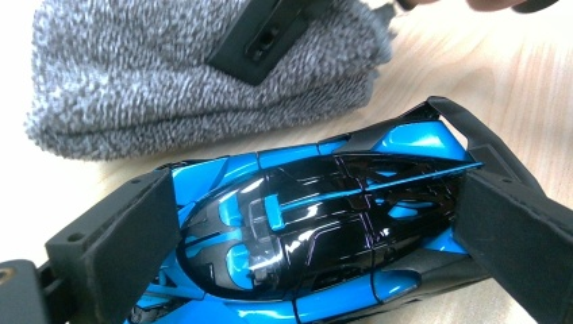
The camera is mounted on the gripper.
Of pixel x=141, y=247 and the cloth near x=135, y=74, the one with the larger depth is the cloth near x=135, y=74.
From the lens, pixel x=379, y=110 is about 16.2 cm away.
Of pixel x=220, y=30 and pixel x=429, y=92, the one in front from the camera's view is pixel x=220, y=30.
The z-distance from the camera to pixel x=15, y=201 is 12.5 cm.
Pixel x=200, y=200 appears at a camera distance of 10.3 cm.
The photo places pixel x=260, y=57 at a depth of 11.6 cm.
distance from the cloth near x=135, y=74 to pixel x=15, y=201 is roughly 7.8 cm
The straight-line distance between pixel x=200, y=200 and pixel x=379, y=110 is 10.9 cm.
